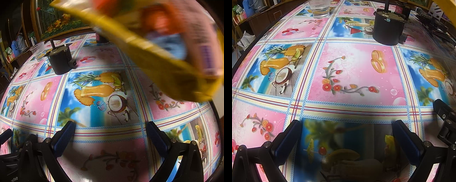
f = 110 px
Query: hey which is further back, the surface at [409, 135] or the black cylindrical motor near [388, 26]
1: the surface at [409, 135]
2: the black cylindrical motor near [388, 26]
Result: 2
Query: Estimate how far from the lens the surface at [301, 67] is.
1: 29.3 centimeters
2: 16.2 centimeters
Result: 2
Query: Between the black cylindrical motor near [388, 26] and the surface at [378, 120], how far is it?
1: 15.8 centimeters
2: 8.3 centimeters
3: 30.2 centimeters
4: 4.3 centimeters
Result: 1
